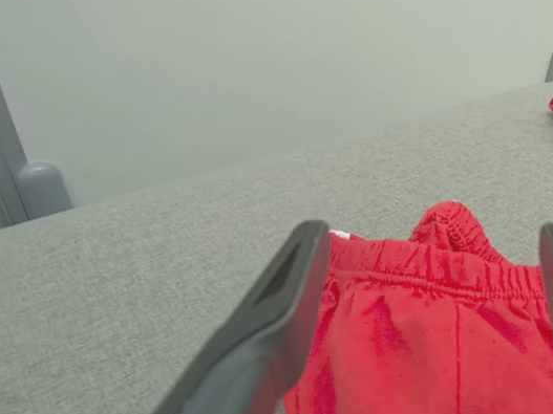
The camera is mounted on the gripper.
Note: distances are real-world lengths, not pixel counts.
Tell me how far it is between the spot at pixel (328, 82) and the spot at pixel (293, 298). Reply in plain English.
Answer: From the spot at pixel (328, 82) to the spot at pixel (293, 298) it is 68.0 cm.
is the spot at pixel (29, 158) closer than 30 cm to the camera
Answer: no
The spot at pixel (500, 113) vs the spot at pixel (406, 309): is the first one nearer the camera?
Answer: no
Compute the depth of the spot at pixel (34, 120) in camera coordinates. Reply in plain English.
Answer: From the viewpoint of this photo, the spot at pixel (34, 120) is 60.2 cm away.
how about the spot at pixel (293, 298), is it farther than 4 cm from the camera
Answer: yes
